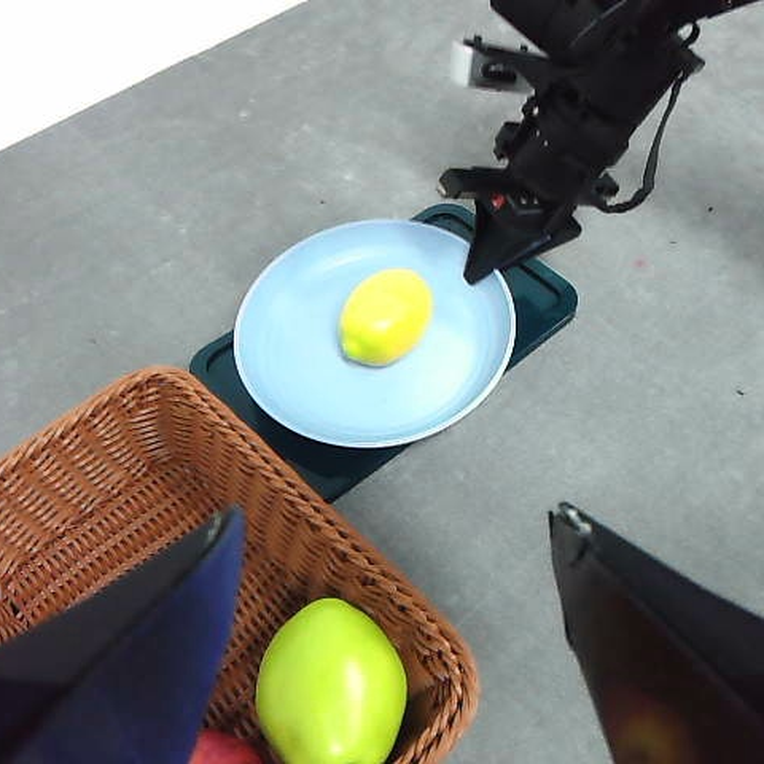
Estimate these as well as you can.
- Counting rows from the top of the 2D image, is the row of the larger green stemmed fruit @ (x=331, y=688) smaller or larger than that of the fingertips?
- larger
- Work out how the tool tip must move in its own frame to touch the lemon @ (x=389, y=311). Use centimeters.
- left 0.7 cm / down 5.4 cm / forward 36.2 cm
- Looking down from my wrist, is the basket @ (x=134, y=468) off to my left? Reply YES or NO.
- YES
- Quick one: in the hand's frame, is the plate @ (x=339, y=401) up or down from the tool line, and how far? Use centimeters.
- down 12.0 cm
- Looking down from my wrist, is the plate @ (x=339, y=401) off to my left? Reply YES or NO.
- YES
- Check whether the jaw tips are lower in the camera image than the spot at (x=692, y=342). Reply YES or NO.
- YES
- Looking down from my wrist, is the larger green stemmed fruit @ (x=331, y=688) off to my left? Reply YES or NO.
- YES
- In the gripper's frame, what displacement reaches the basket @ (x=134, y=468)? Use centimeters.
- left 17.5 cm / down 15.0 cm / forward 31.5 cm
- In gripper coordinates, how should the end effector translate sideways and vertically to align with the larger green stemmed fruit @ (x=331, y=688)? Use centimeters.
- left 3.0 cm / down 17.0 cm
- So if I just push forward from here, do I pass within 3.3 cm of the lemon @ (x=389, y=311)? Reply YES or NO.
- NO
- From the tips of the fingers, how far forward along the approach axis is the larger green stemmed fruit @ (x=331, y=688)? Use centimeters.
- about 14.1 cm
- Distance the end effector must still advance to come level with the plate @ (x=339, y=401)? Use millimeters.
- about 359 mm
